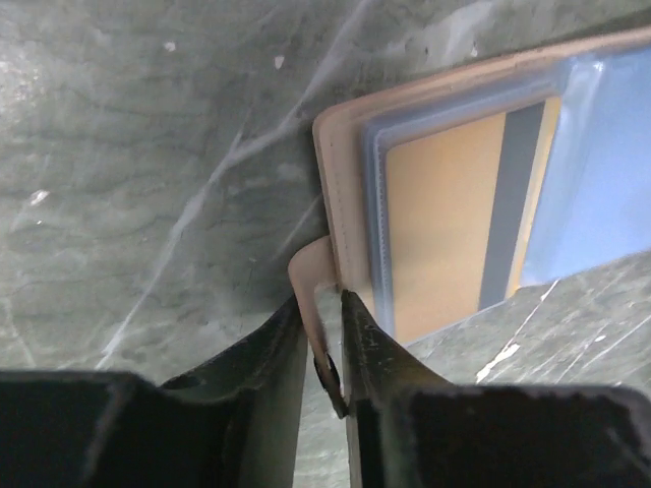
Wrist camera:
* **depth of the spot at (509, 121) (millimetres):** 119
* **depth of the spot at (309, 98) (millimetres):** 107
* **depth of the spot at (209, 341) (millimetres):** 150
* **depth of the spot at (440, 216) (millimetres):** 133
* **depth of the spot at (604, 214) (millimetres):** 164
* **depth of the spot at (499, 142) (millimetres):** 123
